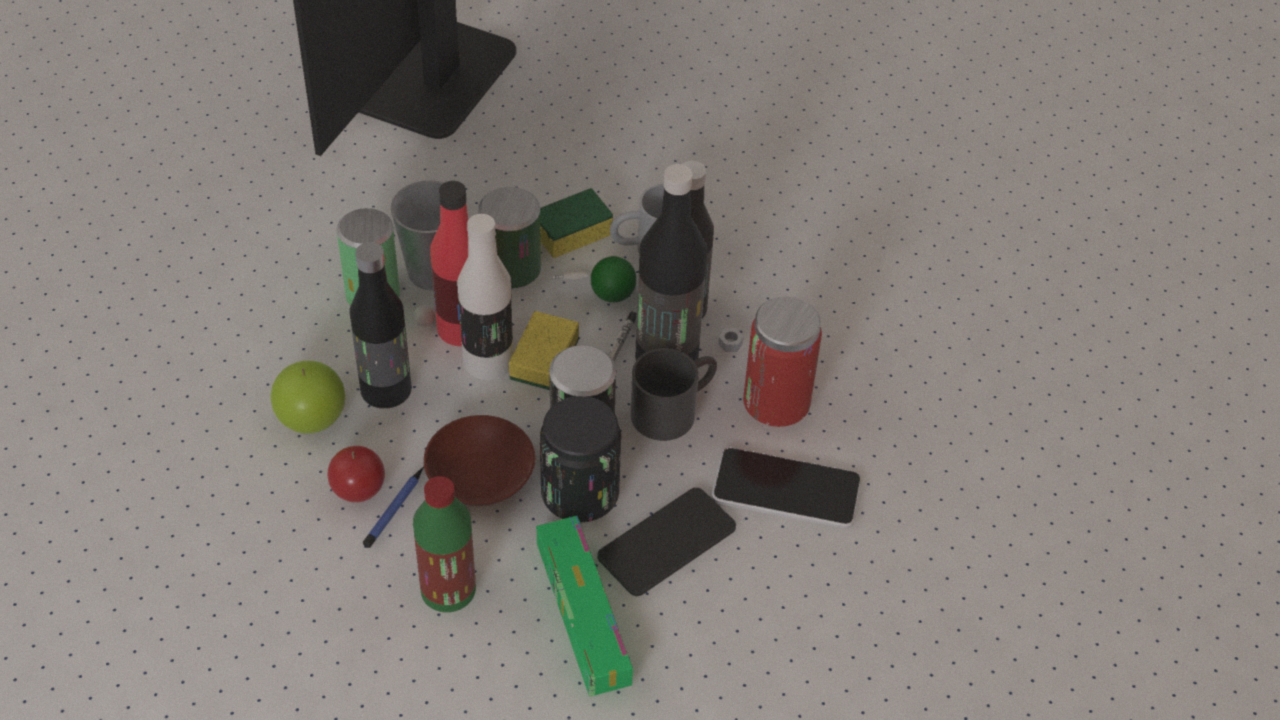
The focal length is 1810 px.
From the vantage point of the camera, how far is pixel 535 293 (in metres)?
2.22

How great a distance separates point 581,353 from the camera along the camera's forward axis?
2018mm

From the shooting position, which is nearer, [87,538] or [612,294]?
[87,538]

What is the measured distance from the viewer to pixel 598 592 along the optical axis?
1903 mm

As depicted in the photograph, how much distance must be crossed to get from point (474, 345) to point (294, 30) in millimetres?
691

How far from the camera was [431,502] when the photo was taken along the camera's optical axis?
70.81 inches

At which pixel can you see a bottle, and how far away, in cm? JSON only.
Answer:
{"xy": [379, 333], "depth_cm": 199.9}

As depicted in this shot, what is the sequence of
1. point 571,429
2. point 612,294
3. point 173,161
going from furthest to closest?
point 173,161
point 612,294
point 571,429

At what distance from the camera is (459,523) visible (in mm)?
1827

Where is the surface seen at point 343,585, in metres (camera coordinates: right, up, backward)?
(-0.318, -0.242, -1.941)

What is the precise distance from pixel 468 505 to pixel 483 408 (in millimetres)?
155

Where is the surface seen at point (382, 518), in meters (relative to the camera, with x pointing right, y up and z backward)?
(-0.282, -0.174, -1.986)

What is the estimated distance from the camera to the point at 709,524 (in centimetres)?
199.7

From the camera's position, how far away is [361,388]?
209.3 centimetres

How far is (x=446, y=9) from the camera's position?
237.6 cm

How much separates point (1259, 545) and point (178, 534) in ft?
3.91

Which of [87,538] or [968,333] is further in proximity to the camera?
[968,333]

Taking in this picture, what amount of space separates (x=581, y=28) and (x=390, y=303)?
72.0 cm
